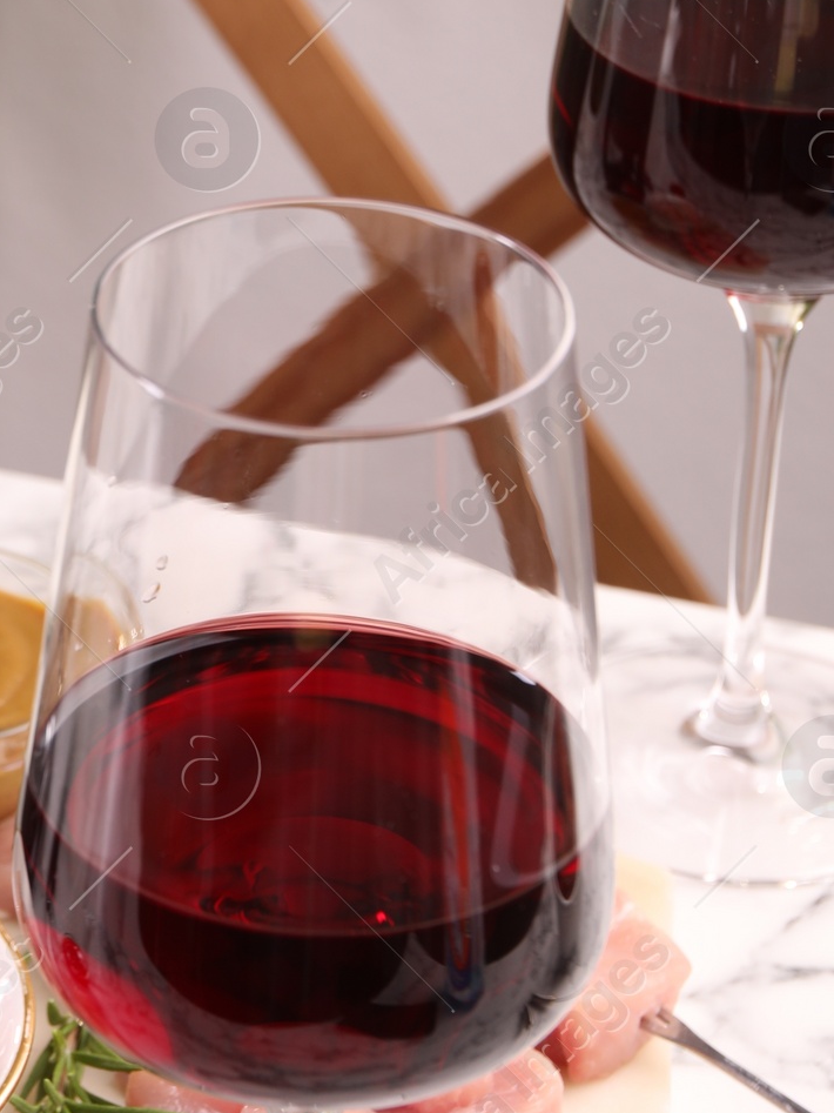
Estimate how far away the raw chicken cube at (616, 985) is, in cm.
117.4
